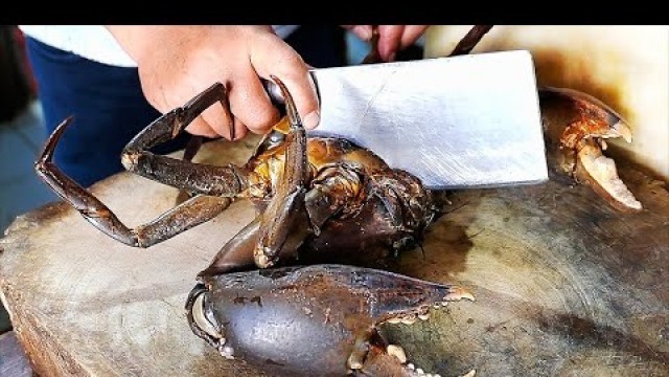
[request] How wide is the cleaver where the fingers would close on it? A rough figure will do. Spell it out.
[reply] One hundred four millimetres
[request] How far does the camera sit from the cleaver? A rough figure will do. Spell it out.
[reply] One thousand eighty-eight millimetres
